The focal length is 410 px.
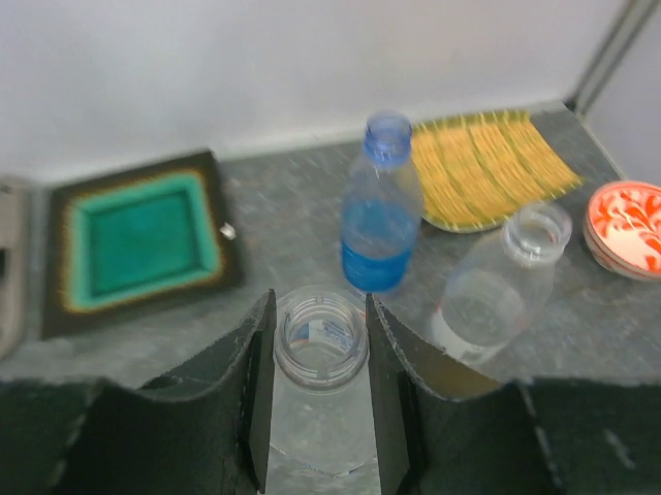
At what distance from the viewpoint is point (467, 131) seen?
1.715ft

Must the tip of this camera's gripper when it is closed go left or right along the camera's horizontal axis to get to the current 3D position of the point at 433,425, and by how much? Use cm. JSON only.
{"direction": "right", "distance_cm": 1.6}

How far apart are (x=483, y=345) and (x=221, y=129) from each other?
42.3 centimetres

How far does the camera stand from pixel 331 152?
1.774ft

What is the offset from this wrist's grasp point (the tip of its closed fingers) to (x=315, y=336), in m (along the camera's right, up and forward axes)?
(-0.003, -0.015, 0.016)

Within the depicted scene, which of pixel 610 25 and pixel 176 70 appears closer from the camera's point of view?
pixel 176 70

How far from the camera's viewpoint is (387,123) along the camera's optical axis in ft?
0.841

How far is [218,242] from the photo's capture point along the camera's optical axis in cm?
44.8

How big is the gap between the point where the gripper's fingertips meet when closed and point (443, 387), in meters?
0.083

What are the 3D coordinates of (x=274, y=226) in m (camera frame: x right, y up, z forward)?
(-0.064, 0.026, 0.481)

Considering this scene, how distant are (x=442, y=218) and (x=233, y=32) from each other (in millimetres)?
306

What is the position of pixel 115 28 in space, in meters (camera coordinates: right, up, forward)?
(-0.218, 0.225, 0.408)

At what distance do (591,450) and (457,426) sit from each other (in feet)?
0.059

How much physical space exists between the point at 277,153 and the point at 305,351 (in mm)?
422

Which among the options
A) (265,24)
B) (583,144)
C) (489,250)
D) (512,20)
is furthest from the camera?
(583,144)

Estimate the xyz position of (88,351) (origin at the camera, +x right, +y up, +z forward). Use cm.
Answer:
(-24.5, -10.5, 40.7)

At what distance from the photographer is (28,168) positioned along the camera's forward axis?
52.8cm

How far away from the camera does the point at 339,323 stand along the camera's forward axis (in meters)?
0.167

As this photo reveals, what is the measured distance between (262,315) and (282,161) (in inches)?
17.22

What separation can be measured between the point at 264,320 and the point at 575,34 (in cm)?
60.7

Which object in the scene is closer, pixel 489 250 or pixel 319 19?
pixel 489 250

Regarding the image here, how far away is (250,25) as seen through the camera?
43.2 centimetres

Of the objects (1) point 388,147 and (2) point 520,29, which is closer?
(1) point 388,147

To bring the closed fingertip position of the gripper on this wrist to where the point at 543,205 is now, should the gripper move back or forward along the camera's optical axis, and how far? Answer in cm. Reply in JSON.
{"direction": "forward", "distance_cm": 7.3}

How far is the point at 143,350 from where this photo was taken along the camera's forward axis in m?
0.407

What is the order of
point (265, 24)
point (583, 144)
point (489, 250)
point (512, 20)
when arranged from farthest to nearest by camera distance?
point (583, 144) → point (512, 20) → point (265, 24) → point (489, 250)

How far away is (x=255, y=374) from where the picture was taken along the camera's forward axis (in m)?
0.094
